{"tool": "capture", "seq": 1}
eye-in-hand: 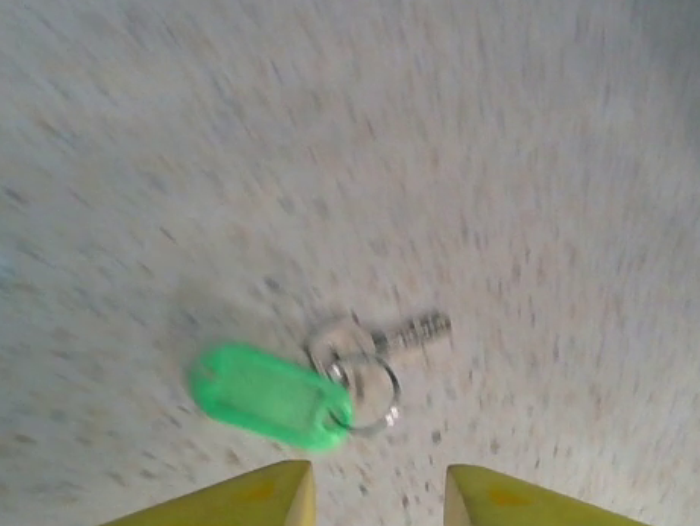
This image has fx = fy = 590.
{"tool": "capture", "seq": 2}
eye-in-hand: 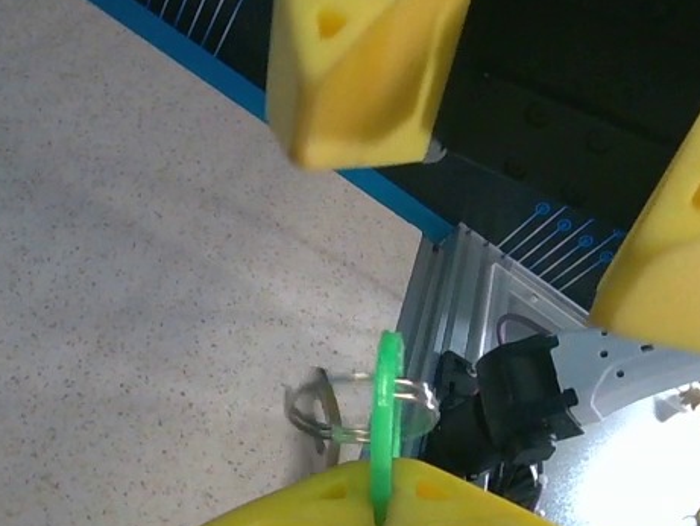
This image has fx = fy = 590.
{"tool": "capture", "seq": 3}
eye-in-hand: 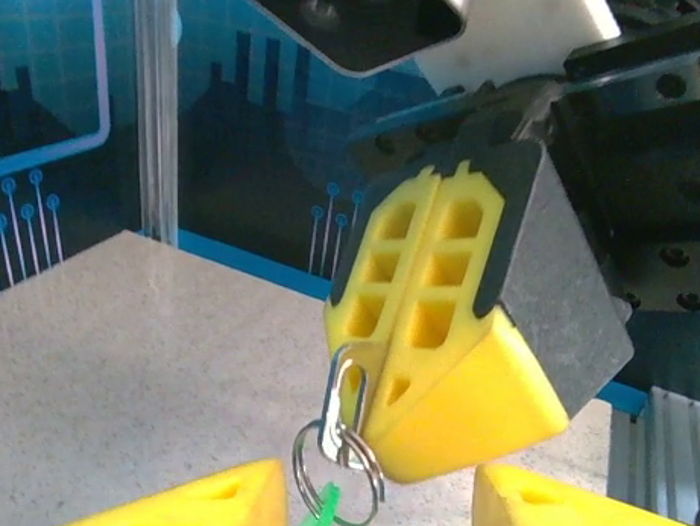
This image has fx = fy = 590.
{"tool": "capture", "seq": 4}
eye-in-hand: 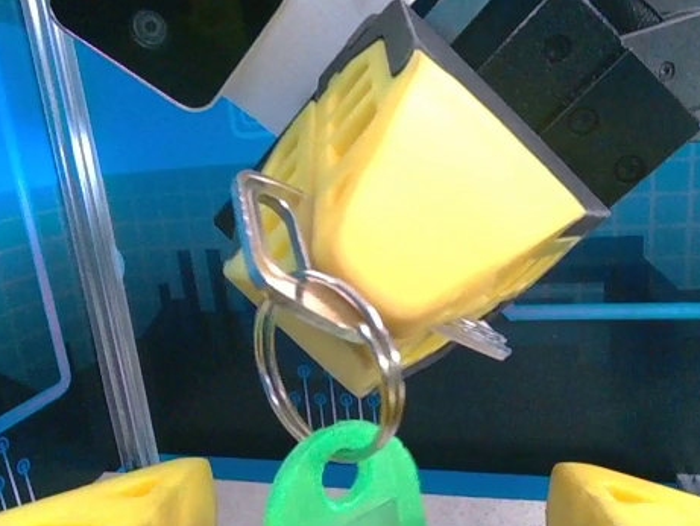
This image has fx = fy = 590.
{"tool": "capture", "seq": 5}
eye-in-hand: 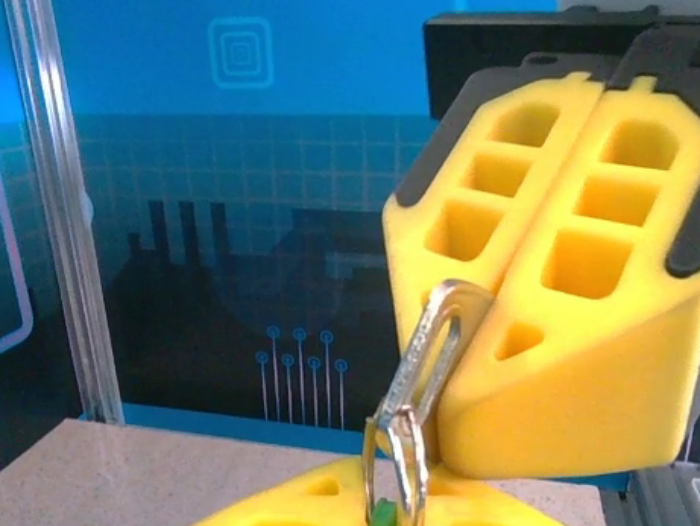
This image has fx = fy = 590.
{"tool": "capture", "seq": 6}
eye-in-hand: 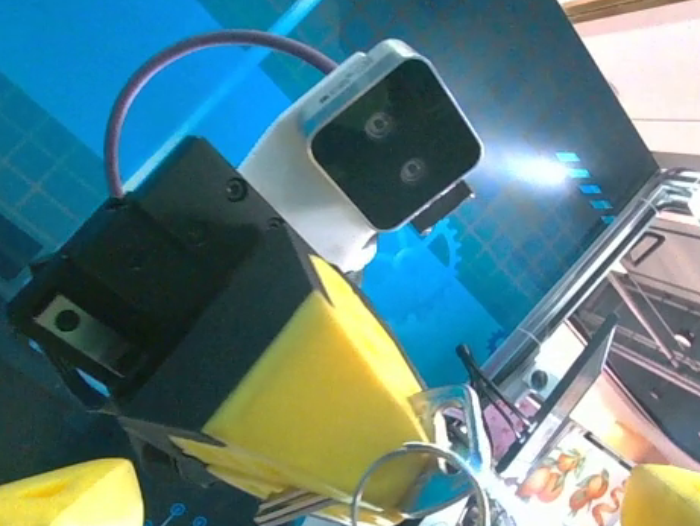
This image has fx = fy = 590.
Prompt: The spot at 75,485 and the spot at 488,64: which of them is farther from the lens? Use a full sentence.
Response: Between the spot at 75,485 and the spot at 488,64, the more distant from the lens is the spot at 488,64.

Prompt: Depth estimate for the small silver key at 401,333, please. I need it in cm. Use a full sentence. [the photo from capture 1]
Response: The camera's distance to the small silver key at 401,333 comes out to 19.7 cm.

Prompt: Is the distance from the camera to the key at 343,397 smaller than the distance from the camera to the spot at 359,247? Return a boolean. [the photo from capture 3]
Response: true

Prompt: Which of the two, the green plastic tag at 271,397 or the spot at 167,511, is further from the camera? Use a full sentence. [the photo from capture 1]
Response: Between the green plastic tag at 271,397 and the spot at 167,511, the greater distance from the camera belongs to the green plastic tag at 271,397.

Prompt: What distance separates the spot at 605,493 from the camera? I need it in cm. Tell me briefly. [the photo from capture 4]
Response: The spot at 605,493 sits 7.6 cm from the camera.

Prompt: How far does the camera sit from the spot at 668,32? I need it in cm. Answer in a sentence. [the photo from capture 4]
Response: The camera's distance to the spot at 668,32 comes out to 18.5 cm.

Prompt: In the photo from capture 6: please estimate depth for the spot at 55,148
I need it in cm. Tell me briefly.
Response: The depth of the spot at 55,148 is 61.7 cm.

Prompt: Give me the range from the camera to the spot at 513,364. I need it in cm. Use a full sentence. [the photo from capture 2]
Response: Along the camera's viewing axis, the spot at 513,364 is 45.9 cm out.

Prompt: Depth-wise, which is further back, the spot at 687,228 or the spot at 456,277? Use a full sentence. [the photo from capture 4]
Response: Of the spot at 687,228 and the spot at 456,277, the one with the larger depth is the spot at 687,228.

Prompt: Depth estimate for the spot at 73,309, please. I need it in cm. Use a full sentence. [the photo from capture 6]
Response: Measured from the camera, the spot at 73,309 is 15.3 cm away.

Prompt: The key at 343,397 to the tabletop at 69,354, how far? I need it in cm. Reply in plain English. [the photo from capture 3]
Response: Straight-line distance, the key at 343,397 to the tabletop at 69,354: 59.2 cm.

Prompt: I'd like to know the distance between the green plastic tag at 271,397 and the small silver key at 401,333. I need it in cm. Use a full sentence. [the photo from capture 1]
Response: The straight-line distance between the green plastic tag at 271,397 and the small silver key at 401,333 is 5.0 cm.

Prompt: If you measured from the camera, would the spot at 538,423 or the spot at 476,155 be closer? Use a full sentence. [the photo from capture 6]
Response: When the spot at 538,423 and the spot at 476,155 are compared by distance to the camera, the closer is the spot at 476,155.

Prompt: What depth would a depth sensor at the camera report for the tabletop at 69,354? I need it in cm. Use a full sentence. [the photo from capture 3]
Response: The z-distance from the camera to the tabletop at 69,354 is 62.9 cm.

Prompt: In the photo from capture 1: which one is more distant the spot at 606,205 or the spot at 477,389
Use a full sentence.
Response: From the camera's viewpoint, the farther of the spot at 606,205 and the spot at 477,389 is the spot at 606,205.

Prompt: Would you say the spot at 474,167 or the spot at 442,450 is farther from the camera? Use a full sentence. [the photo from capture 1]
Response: For the spot at 474,167 versus the spot at 442,450, the deeper object is the spot at 474,167.

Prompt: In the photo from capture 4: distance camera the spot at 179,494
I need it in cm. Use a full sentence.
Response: The camera is separated from the spot at 179,494 by 8.0 cm.

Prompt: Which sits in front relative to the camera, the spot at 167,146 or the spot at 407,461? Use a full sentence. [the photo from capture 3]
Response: Comparing the spot at 167,146 and the spot at 407,461, the smaller distance from the camera belongs to the spot at 407,461.

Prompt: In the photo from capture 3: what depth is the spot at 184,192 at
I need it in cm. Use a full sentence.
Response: The camera sees the spot at 184,192 at a depth of 90.1 cm.

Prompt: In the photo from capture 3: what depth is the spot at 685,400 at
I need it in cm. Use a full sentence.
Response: The camera is separated from the spot at 685,400 by 69.1 cm.

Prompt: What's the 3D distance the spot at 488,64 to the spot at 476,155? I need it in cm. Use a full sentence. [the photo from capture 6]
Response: The spot at 488,64 and the spot at 476,155 sit about 61.4 cm from each other.

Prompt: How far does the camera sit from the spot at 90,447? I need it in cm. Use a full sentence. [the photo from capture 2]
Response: The camera is separated from the spot at 90,447 by 39.0 cm.

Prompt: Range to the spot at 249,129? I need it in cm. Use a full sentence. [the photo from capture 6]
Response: The spot at 249,129 has a depth from the camera of 67.3 cm.

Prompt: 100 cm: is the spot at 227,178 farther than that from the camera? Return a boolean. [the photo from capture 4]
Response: false

